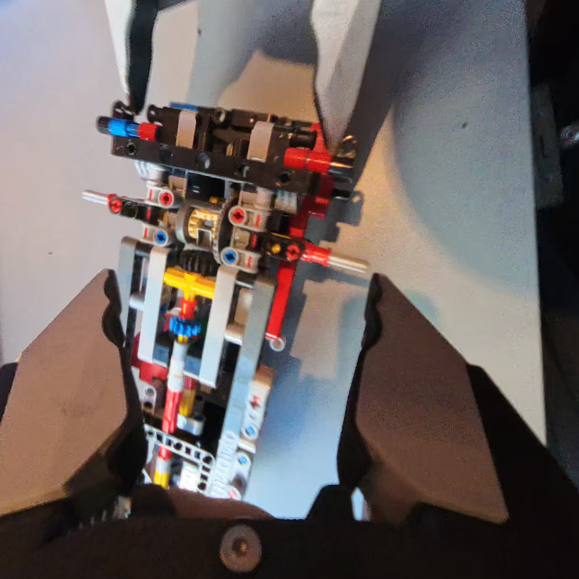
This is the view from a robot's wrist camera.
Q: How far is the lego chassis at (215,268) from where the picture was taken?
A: 15.1 centimeters
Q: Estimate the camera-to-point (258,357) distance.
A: 14.6 centimeters
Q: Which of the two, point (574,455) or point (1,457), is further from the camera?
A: Point (574,455)
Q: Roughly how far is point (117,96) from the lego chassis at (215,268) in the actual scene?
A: 15.1 centimeters
